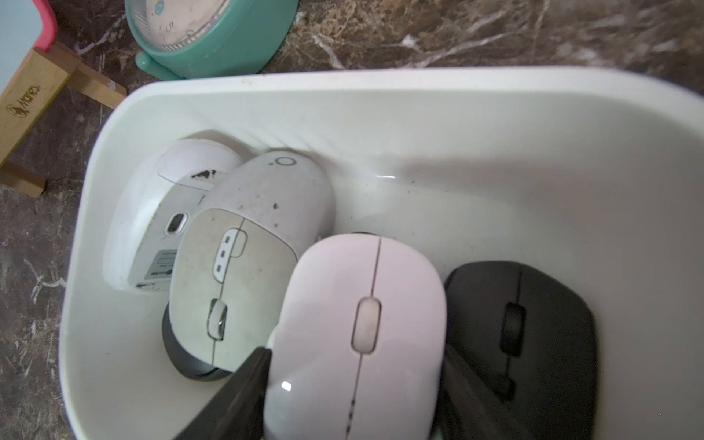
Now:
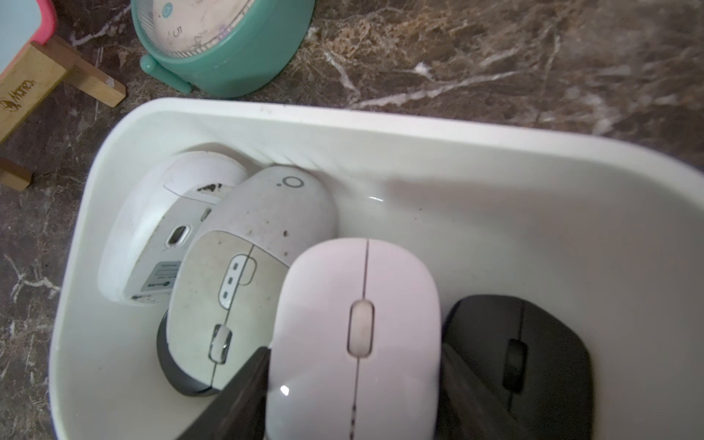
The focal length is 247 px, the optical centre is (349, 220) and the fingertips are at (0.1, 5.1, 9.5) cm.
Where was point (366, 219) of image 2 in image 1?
[360, 196]
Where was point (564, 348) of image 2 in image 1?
[564, 309]
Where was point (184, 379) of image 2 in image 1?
[188, 361]
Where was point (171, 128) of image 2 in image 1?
[163, 115]
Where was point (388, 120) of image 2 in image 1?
[368, 76]
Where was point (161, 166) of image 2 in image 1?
[155, 154]
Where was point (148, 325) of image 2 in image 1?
[154, 312]
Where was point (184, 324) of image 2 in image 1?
[183, 301]
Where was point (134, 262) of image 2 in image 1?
[135, 250]
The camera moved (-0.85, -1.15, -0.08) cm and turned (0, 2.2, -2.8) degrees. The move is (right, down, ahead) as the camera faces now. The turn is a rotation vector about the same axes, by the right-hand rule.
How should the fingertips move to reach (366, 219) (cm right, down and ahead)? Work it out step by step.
Match in image 1: (360, 196)
Lens distortion: small, but non-square pixels can throw off triangulation
Depth by eye: about 14.4 cm
Right of the camera = (x - centre x) * depth / focal length = (366 - 349) * 14.4 / 247 = 1.0 cm
Down from the camera = (y - centre y) * depth / focal length = (219 - 220) * 14.4 / 247 = -0.1 cm
From the fingertips = (right, down, depth) - fingertips = (1.0, -0.1, 14.4) - (0.1, 5.1, 9.5) = (0.9, -5.2, 4.9) cm
Between the fingers? no
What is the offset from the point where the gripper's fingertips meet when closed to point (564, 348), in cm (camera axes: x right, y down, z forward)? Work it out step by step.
Match in image 1: (564, 309)
Lens distortion: small, but non-square pixels can throw off triangulation
Depth by eye: about 9.4 cm
Right of the camera: about 8.2 cm
Down from the camera: about 4.5 cm
From the fingertips = (right, down, depth) - fingertips = (8.2, 4.5, 9.4) - (0.1, 5.1, 9.5) = (8.1, -0.6, -0.1) cm
Between the fingers? no
